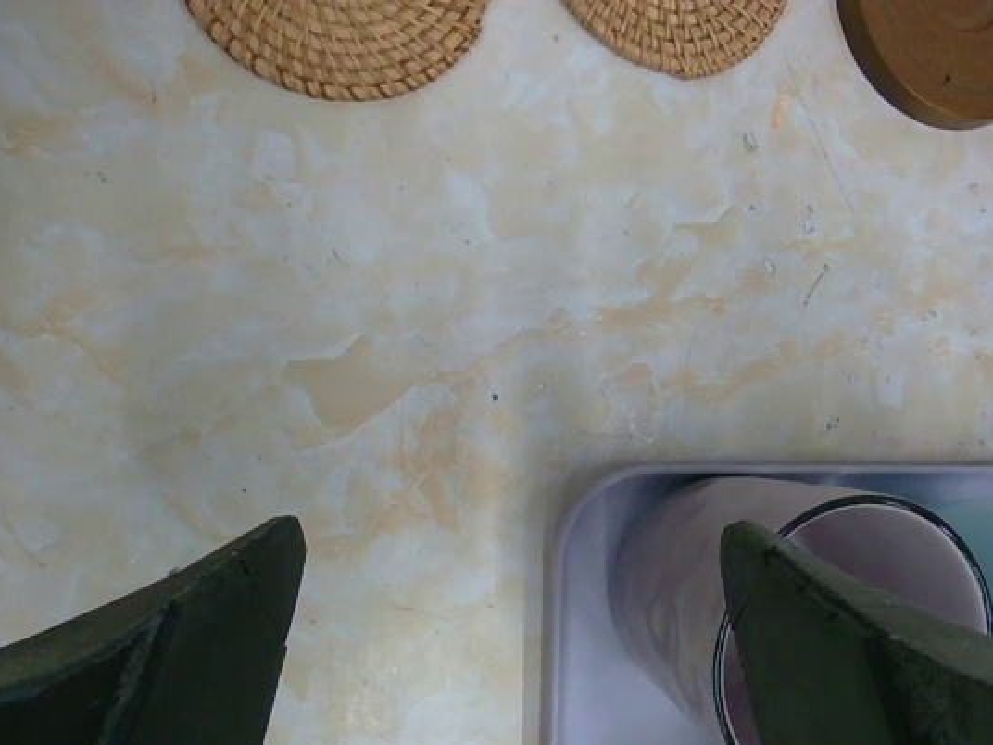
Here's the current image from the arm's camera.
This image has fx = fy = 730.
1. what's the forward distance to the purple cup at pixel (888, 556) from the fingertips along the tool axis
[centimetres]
3.5
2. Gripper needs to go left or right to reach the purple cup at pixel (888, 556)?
right
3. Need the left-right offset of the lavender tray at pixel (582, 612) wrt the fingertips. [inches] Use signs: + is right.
+1.0
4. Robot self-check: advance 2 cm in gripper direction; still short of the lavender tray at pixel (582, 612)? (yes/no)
yes
